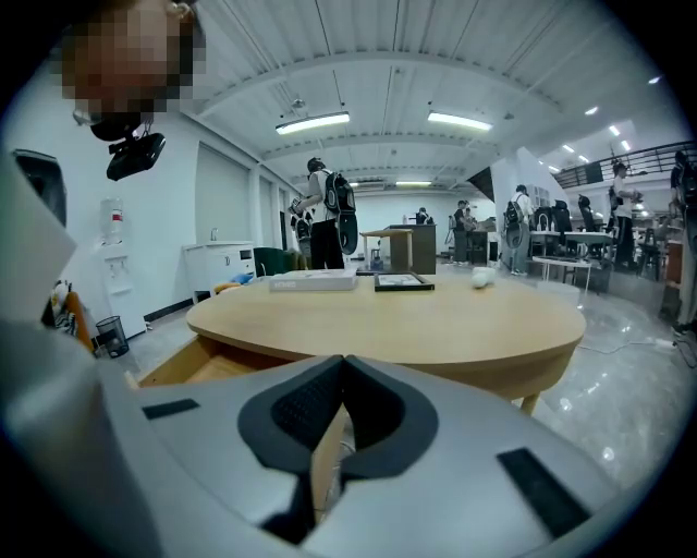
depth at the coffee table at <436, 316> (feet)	0.8
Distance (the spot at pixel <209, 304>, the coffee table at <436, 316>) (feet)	1.8
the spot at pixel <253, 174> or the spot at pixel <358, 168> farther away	spot at pixel <358, 168>
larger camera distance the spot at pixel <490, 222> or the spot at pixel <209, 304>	spot at pixel <490, 222>
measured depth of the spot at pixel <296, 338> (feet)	0.7
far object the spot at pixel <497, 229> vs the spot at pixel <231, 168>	spot at pixel <497, 229>
